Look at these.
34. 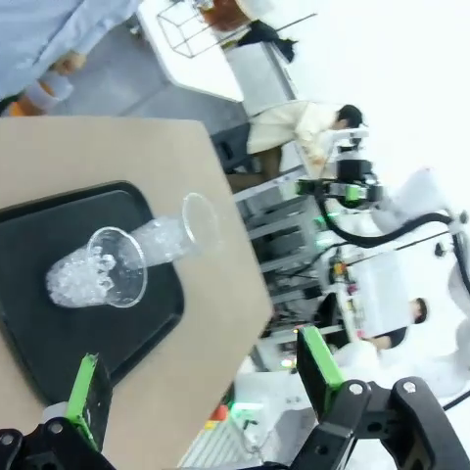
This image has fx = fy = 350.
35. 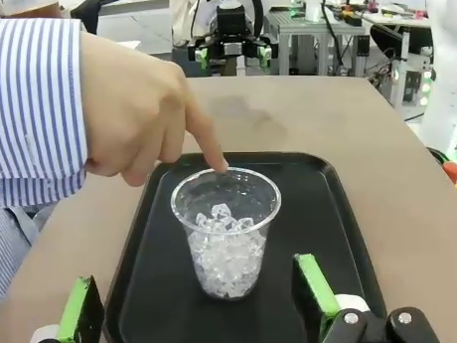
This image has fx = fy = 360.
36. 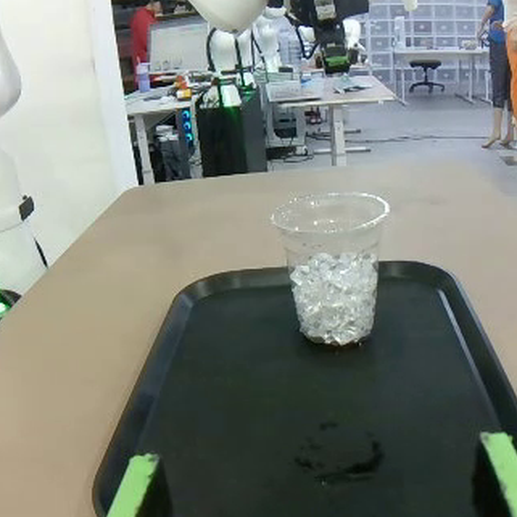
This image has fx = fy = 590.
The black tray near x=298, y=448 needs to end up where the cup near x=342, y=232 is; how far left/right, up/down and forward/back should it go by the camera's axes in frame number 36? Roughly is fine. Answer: right by 0.03 m, up by 0.13 m and forward by 0.05 m
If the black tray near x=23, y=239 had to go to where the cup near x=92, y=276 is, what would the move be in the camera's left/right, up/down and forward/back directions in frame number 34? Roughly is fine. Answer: right by 0.11 m, down by 0.04 m and back by 0.04 m
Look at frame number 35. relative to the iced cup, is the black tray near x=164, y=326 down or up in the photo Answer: down
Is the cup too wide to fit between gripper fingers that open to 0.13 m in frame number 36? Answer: no
